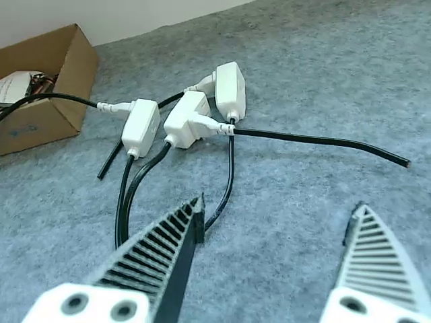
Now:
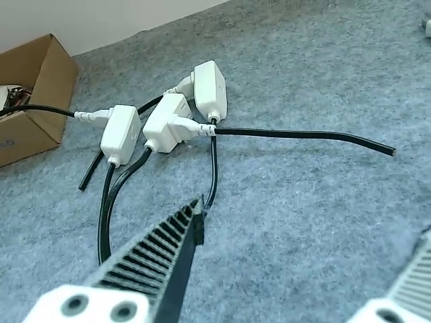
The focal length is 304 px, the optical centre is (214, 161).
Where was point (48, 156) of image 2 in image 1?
[68, 143]
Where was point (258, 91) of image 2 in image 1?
[277, 94]
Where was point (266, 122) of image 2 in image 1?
[283, 125]
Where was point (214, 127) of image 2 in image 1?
[233, 127]
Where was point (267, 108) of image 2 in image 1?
[285, 112]
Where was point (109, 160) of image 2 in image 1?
[129, 152]
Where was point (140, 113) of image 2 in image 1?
[160, 107]
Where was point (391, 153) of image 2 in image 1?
[405, 165]
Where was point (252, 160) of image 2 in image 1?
[268, 162]
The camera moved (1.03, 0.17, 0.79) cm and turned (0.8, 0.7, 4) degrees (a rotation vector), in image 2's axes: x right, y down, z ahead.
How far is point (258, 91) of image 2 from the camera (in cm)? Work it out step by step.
Match in image 1: (277, 94)
Lens distortion: small
Without the rotation = (277, 94) rotated by (-0.8, -0.7, -4) degrees = (268, 95)
Parallax in x = 268 - 258 = 10 px
Pixels from centre = 268 - 214 = 54 px
Depth = (focal length × move right - pixels from centre × move ahead) / parallax = (304 × 1.03 - 54 × 0.79) / 10 = (313.12 - 42.66) / 10 = 270.46 / 10 = 27.0 cm
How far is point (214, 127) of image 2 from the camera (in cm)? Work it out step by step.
Match in image 1: (233, 127)
Lens distortion: small
Without the rotation = (233, 127) rotated by (-0.8, -0.7, -4) degrees = (227, 130)
Parallax in x = 227 - 214 = 13 px
Pixels from centre = 227 - 214 = 13 px
Depth = (focal length × move right - pixels from centre × move ahead) / parallax = (304 × 1.03 - 13 × 0.79) / 13 = (313.12 - 10.27) / 13 = 302.85 / 13 = 23.3 cm
